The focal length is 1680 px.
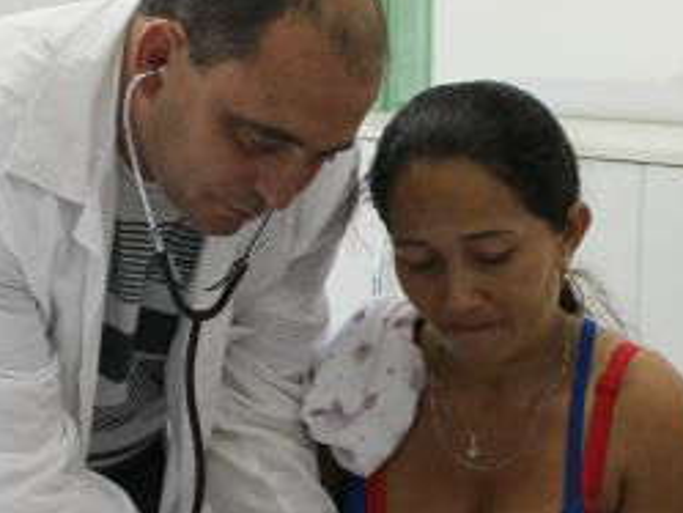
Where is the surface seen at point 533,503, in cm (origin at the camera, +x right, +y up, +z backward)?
(19, -25, -167)

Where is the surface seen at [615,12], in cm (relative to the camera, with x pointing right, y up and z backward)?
(50, 44, -310)

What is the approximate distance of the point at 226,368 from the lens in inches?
73.3

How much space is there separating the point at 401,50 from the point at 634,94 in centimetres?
83

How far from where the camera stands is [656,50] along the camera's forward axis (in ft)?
9.89

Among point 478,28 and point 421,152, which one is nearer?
point 421,152

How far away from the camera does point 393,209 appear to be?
1602mm

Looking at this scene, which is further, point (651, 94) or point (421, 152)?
point (651, 94)

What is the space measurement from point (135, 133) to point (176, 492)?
0.42m

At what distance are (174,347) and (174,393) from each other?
54 mm

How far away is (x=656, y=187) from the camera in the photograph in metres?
2.47

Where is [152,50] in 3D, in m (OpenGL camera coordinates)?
(-0.18, 0.19, -1.57)

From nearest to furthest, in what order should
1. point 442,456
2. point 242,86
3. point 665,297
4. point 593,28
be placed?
point 242,86, point 442,456, point 665,297, point 593,28

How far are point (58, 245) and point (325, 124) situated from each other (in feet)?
1.12

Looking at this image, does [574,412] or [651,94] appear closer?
[574,412]

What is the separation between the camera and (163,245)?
1.73m

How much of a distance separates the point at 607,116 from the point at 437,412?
1302 millimetres

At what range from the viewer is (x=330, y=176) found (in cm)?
185

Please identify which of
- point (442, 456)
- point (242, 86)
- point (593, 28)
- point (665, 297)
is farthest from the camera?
point (593, 28)

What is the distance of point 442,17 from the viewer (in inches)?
137

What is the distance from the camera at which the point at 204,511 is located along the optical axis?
6.10 feet

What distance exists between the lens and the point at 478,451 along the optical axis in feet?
5.65

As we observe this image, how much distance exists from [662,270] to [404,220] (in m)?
0.96
